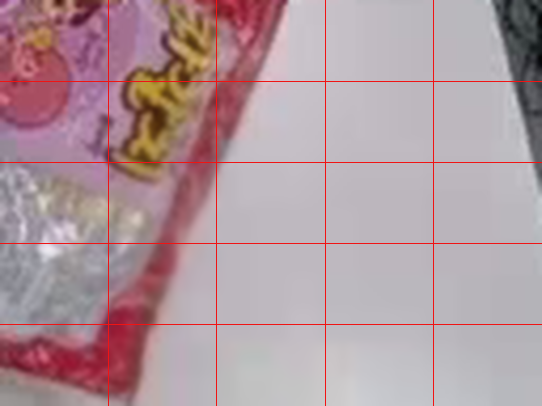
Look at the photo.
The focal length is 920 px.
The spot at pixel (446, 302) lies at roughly 531 millimetres from the camera.
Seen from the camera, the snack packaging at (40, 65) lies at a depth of 296 millimetres.
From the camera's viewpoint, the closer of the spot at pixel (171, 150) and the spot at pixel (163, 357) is the spot at pixel (171, 150).
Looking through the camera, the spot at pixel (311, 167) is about 431 millimetres away.
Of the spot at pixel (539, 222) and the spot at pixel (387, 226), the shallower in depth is the spot at pixel (387, 226).
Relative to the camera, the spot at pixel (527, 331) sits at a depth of 605 millimetres.
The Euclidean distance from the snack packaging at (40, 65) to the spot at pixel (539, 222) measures 391 millimetres.
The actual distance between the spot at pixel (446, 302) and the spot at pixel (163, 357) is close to 200 millimetres.
